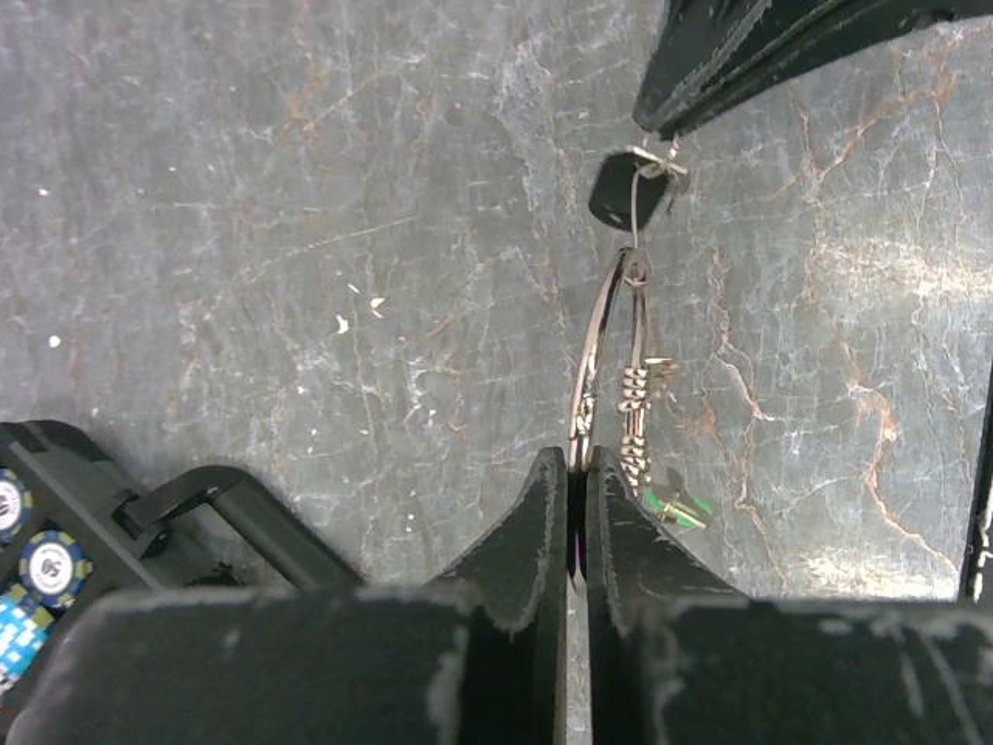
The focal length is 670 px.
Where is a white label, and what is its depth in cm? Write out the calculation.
Location: (48, 559)
Opposite edges: (51, 544), (51, 595)
Apparent size = 595 - 544 = 51 px
Physical size: about 2.7 cm
Distance from the camera = focal length * physical size / apparent size = 670 * 2.7 / 51 = 35.5 cm
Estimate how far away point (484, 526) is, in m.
0.373
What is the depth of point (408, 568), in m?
0.381
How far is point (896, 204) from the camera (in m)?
0.341
